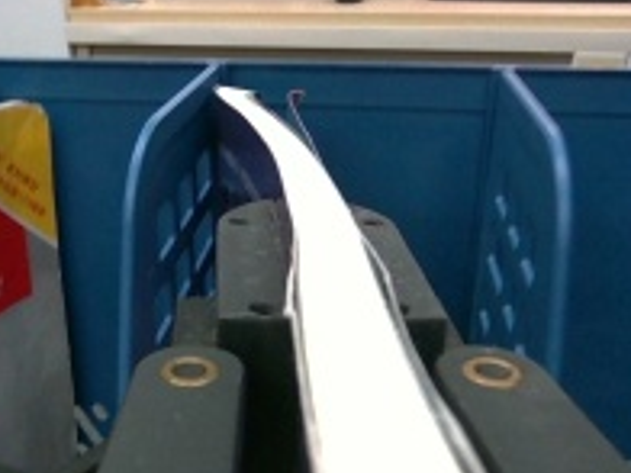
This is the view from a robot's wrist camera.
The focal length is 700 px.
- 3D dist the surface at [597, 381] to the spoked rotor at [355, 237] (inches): Not in the image.
